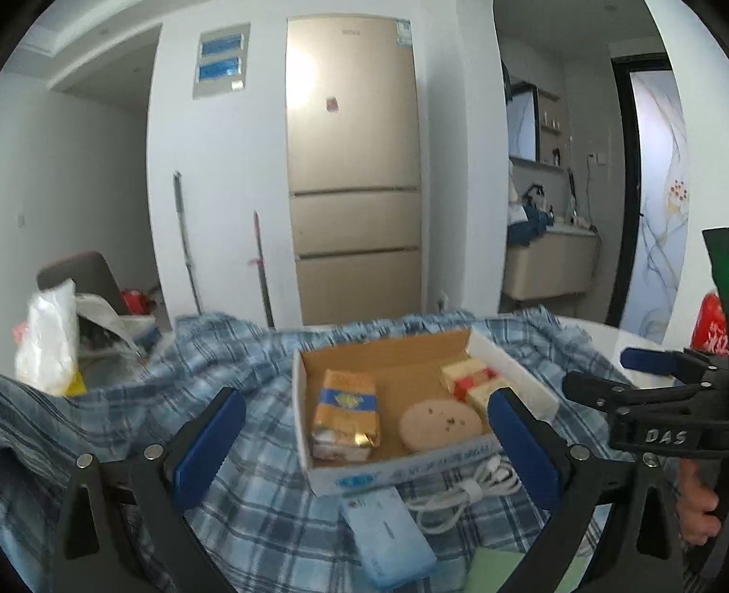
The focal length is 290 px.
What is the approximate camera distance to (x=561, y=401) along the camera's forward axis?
27.9 cm

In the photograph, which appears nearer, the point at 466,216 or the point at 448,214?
the point at 466,216

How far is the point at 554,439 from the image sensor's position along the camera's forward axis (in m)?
0.07

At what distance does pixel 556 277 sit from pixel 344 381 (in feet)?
5.41

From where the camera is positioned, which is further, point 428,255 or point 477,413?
point 428,255

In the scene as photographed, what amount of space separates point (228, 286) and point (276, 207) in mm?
547

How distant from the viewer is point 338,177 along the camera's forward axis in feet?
3.45

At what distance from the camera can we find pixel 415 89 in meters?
0.96

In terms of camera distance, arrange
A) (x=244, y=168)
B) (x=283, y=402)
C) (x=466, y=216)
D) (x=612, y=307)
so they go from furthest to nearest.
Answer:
(x=612, y=307), (x=244, y=168), (x=466, y=216), (x=283, y=402)

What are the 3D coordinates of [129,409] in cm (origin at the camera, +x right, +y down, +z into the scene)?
(-25.8, 12.0, 22.3)

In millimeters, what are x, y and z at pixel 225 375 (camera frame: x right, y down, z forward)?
(-175, 98, 326)

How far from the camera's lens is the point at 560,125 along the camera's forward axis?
1549 mm

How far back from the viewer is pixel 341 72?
2.944 ft

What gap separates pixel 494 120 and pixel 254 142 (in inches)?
49.21

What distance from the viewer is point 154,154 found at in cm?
124.6

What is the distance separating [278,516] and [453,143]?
1.53 metres

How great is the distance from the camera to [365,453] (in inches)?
8.95
